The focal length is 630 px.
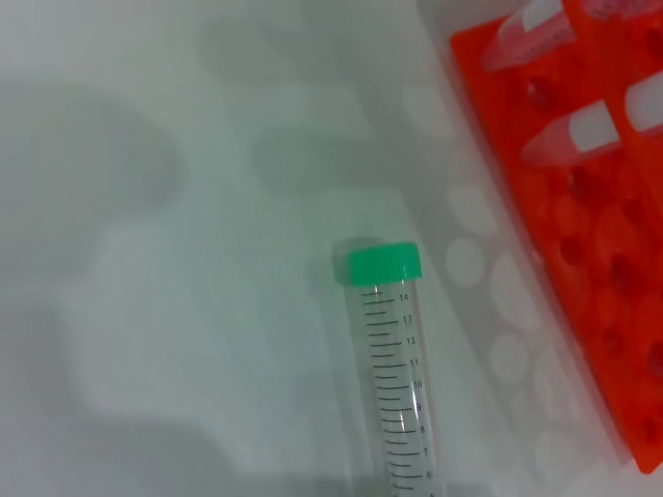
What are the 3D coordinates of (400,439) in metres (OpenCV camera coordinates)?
(0.022, 0.054, 0.183)

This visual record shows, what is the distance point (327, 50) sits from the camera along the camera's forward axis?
0.644 feet

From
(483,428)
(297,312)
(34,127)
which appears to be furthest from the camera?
(483,428)

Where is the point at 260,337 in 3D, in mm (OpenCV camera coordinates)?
(-18, 24, 174)

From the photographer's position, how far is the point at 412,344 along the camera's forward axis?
0.182 meters

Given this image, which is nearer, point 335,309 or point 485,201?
point 335,309

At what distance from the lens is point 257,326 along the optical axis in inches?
6.87

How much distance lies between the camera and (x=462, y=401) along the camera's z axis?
20.3cm

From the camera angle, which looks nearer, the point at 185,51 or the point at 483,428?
the point at 185,51

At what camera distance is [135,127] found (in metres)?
0.167

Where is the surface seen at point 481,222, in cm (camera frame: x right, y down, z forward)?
(5.3, -1.0, 21.5)

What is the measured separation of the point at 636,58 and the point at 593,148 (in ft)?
0.088

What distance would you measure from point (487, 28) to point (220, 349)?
5.26 inches

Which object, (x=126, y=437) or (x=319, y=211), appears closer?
(x=126, y=437)

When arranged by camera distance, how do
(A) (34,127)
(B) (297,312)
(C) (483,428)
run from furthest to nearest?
1. (C) (483,428)
2. (B) (297,312)
3. (A) (34,127)

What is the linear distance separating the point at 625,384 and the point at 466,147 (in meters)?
0.100

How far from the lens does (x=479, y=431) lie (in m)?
0.204

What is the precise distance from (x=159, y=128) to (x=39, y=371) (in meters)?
0.068

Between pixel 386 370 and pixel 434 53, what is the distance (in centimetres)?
10.8

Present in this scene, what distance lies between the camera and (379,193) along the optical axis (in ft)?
0.650

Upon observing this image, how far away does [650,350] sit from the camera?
0.228 m

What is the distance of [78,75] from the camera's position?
16.2 centimetres
